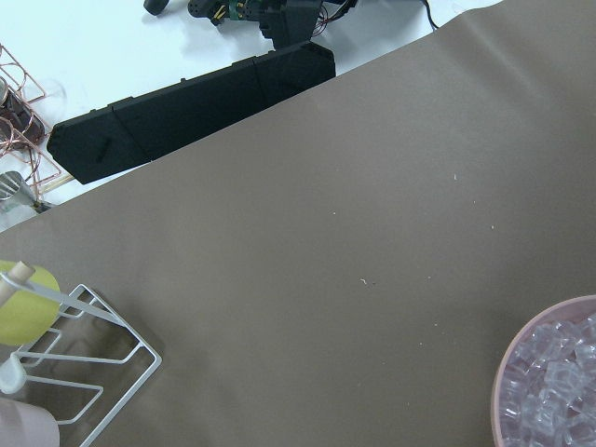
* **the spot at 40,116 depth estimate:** 74 centimeters
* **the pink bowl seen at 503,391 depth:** 35 centimeters
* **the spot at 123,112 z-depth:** 54 centimeters
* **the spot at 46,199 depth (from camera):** 66 centimeters
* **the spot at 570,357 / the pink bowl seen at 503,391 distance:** 7 centimeters
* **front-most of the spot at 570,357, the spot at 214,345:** The spot at 570,357
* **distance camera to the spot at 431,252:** 47 centimeters
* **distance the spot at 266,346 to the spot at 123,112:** 34 centimeters
